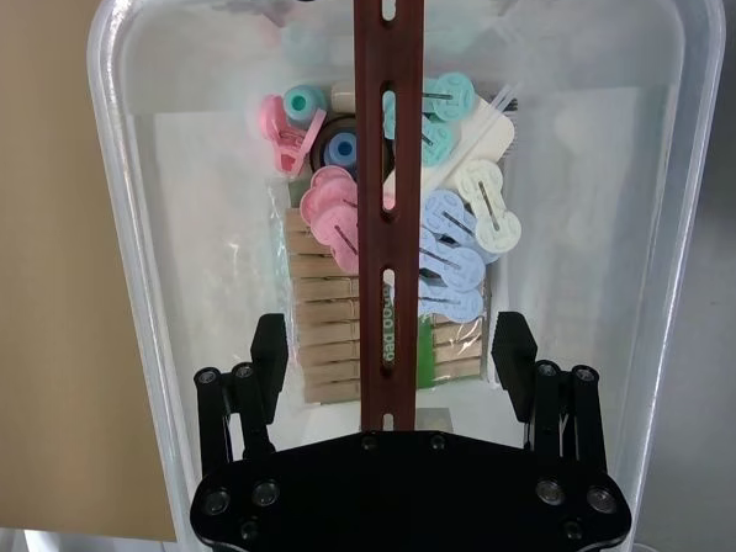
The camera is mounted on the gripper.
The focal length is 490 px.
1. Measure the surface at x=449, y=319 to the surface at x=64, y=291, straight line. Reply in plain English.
I get 0.315m.
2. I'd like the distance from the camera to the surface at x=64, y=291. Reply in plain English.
It's about 0.394m away.
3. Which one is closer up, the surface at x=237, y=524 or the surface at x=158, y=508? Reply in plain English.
The surface at x=237, y=524 is closest.
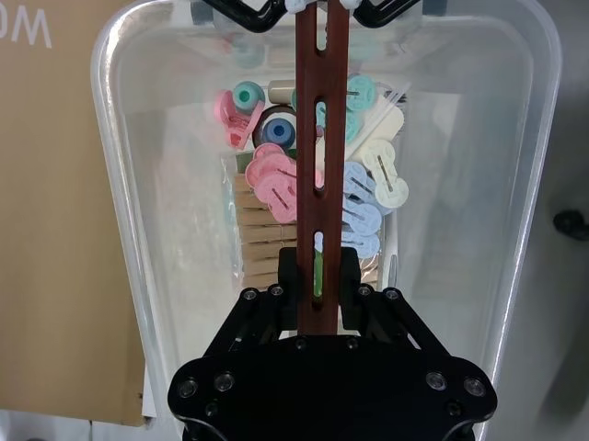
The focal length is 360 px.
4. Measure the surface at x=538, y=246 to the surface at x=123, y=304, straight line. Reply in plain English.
I get 1.096m.
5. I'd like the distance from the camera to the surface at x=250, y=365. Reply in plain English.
It's about 0.114m away.
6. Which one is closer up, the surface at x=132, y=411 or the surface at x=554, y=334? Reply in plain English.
The surface at x=132, y=411 is closest.
